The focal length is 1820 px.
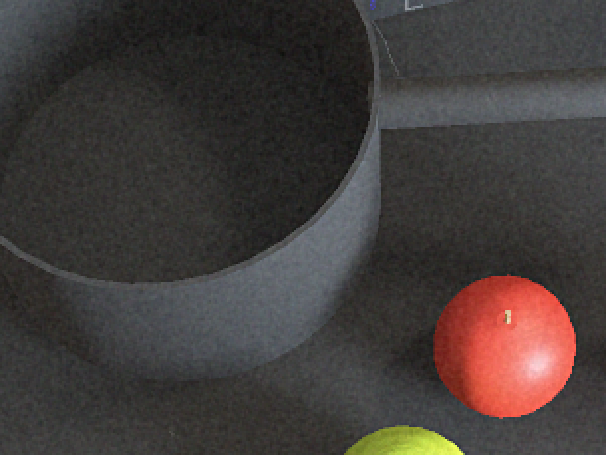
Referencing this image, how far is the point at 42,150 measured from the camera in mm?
930

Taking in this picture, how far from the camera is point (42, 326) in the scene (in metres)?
0.88

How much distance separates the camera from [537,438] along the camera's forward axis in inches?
33.45

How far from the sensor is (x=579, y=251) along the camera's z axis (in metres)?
0.89

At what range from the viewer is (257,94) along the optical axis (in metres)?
0.94

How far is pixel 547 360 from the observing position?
81.1 centimetres

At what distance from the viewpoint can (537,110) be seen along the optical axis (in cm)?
78.8

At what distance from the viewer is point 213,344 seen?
83.5 cm

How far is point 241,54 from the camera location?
94.7cm
